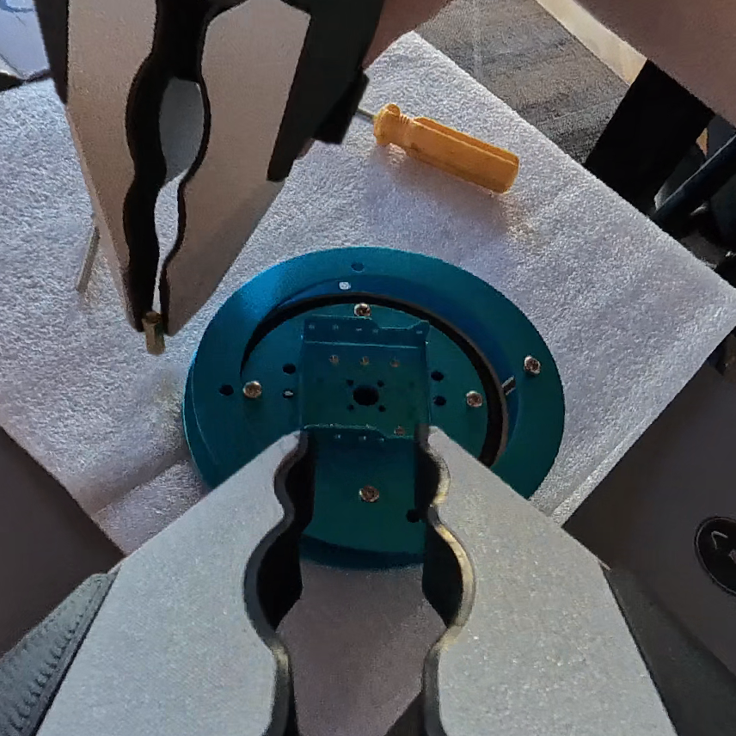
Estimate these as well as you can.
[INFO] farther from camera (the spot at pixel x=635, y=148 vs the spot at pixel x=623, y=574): spot at pixel x=635, y=148
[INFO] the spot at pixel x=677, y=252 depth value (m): 0.37
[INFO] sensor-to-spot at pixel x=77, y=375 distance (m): 0.23
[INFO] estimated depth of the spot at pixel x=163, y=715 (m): 0.07
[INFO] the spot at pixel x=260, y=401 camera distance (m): 0.22
